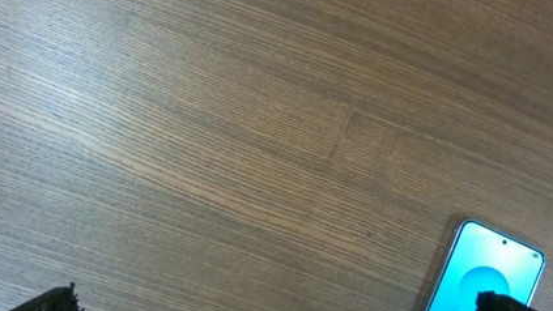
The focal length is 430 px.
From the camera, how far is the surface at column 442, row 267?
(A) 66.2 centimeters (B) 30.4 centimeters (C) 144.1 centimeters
(B)
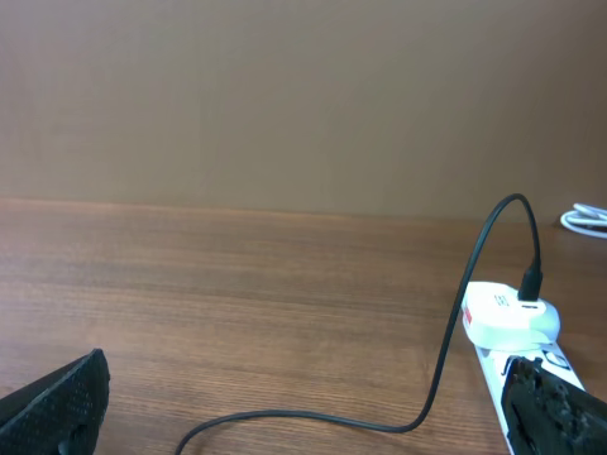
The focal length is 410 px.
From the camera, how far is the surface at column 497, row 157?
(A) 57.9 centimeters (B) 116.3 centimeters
(A)
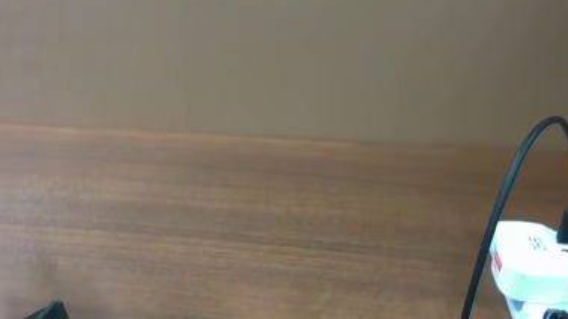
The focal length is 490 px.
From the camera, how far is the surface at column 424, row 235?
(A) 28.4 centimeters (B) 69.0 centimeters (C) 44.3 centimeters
(C)
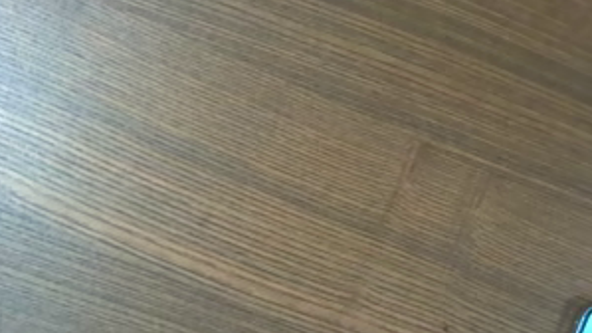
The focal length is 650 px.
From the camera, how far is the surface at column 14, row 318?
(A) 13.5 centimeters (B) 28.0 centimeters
(B)
